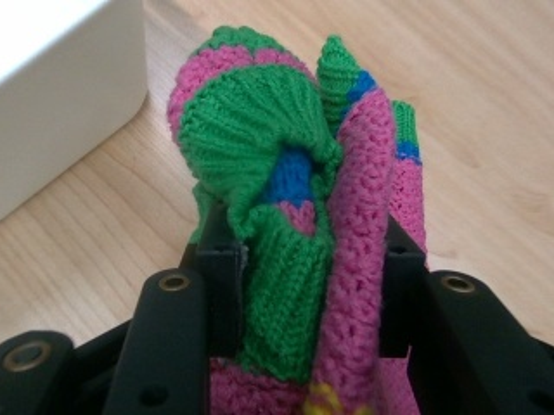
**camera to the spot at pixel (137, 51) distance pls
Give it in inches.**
About 6.2 inches.

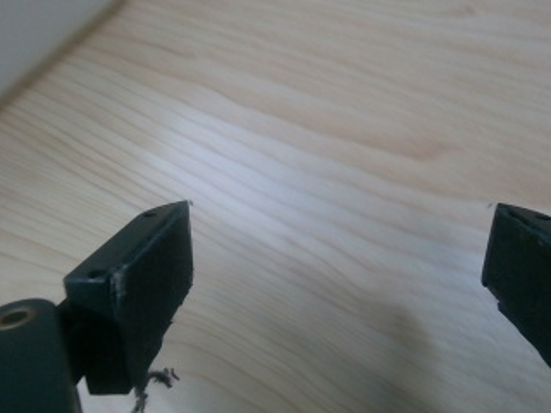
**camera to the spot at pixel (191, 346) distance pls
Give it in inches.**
About 4.9 inches.

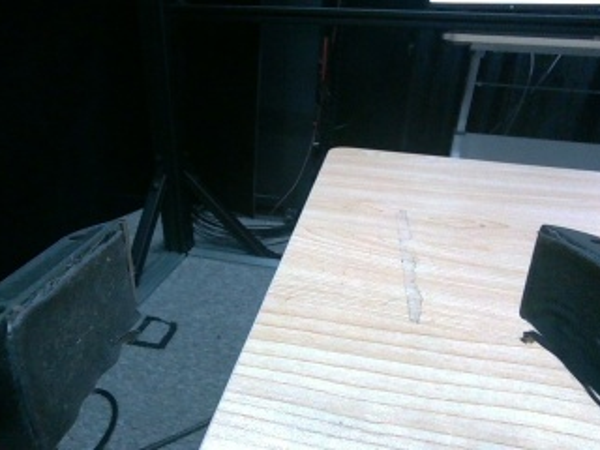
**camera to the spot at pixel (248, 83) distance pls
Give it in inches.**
About 40.5 inches.

